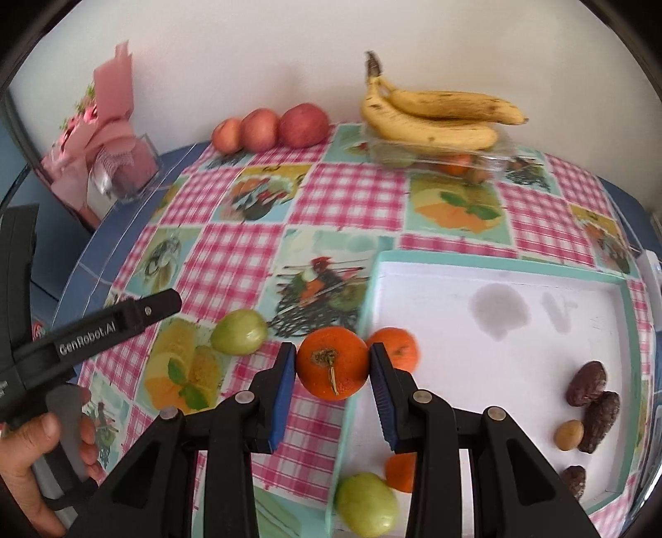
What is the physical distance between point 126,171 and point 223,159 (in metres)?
0.233

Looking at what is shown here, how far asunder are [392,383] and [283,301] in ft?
0.535

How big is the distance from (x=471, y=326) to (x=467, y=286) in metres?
0.036

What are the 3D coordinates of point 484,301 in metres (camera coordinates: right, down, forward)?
(0.132, 0.014, 0.188)

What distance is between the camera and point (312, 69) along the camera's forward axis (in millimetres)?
304

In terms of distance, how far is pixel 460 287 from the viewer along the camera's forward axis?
0.198 m

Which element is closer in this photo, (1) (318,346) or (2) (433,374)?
(1) (318,346)

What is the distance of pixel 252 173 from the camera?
1.119 feet

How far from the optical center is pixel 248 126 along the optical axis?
33.7cm

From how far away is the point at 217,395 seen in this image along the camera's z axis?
0.196 meters

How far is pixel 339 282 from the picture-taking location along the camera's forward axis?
9.03 inches

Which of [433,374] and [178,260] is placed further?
[178,260]

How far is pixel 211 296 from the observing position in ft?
0.822

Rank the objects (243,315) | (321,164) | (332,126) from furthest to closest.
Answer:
1. (332,126)
2. (321,164)
3. (243,315)

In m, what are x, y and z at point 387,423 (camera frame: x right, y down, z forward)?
(0.019, 0.045, 0.072)

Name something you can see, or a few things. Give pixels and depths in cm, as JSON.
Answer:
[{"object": "round orange tangerine", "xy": [332, 363], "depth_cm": 10.5}, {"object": "white tray", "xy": [497, 356], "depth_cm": 16.4}]

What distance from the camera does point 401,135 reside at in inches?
9.10

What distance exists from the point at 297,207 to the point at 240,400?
0.800 feet
